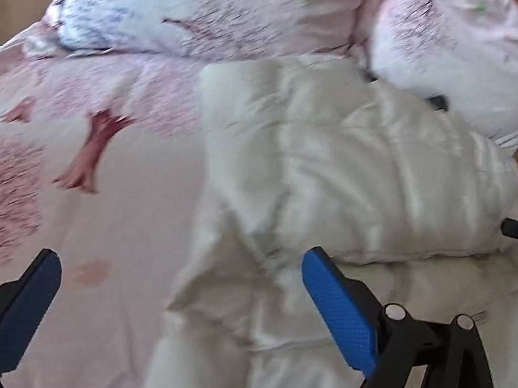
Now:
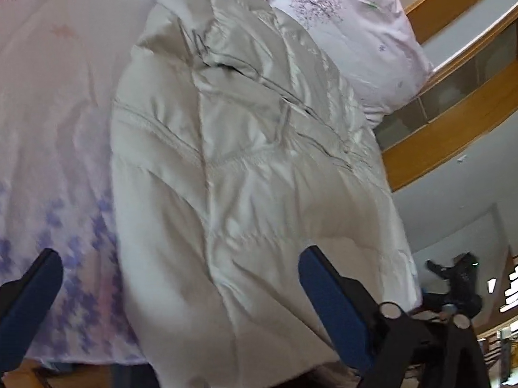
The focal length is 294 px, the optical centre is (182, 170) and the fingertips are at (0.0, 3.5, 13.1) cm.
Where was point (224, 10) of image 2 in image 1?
[300, 157]
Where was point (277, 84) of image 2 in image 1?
[390, 251]
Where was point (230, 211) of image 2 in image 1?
out of view
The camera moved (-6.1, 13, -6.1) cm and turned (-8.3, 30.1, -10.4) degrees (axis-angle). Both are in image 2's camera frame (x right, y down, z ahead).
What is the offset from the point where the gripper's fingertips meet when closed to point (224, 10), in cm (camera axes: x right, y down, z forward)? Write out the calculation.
In image 1: (300, 157)
Lens distortion: too large to triangulate
Depth by eye ≈ 26.0 cm
Right of the camera ≈ 4.2 cm
Down from the camera ≈ -16.0 cm
From the fingertips = (right, down, depth) − fingertips = (4.2, -16.0, 26.0) − (0.0, 3.5, 13.1) = (4.2, -19.5, 12.9) cm
Would the fingertips close on that exact spot? no
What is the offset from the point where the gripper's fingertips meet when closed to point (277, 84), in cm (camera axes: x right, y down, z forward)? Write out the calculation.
In image 1: (390, 251)
Lens distortion: too large to triangulate
Depth by eye ≈ 27.1 cm
Right of the camera ≈ 9.5 cm
Down from the camera ≈ -8.5 cm
From the fingertips = (right, down, depth) − fingertips = (9.5, -8.5, 27.1) − (0.0, 3.5, 13.1) = (9.5, -12.0, 14.0) cm
Would the fingertips close on that exact spot? no
